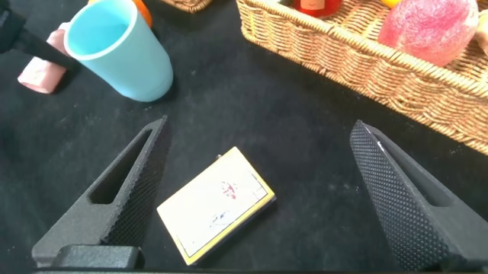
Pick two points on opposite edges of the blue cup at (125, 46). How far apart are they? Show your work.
Real span ≈ 7.1 cm
Opposite edges: (102, 77), (145, 21)
Span in pixels = sqrt((145 - 102)^2 + (77 - 21)^2) = 71 px
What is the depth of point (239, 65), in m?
0.303
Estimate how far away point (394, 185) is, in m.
0.086
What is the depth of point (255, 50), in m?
0.306
